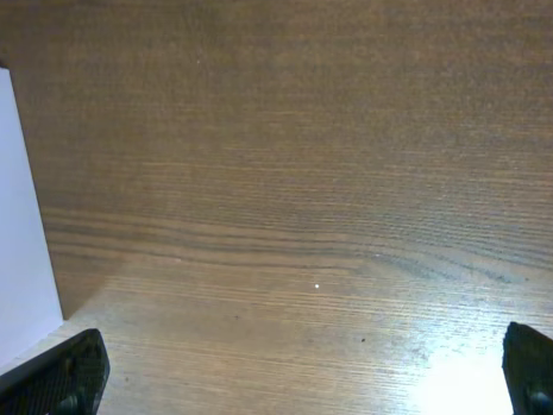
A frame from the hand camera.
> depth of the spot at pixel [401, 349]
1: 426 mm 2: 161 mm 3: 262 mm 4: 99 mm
3: 262 mm
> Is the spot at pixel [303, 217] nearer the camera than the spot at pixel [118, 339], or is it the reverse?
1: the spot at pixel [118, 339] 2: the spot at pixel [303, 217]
2: the spot at pixel [303, 217]
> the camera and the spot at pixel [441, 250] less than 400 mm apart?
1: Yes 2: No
1: Yes
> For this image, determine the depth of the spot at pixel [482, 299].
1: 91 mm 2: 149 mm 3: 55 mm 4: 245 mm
4: 245 mm
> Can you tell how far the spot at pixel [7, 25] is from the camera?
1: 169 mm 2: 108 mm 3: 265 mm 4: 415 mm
3: 265 mm
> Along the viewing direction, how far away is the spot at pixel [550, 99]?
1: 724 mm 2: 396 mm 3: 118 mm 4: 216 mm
4: 216 mm
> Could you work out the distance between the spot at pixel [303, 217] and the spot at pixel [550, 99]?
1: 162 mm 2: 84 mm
1: 162 mm
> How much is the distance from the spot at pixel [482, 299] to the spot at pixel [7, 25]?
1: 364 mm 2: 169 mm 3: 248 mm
1: 364 mm
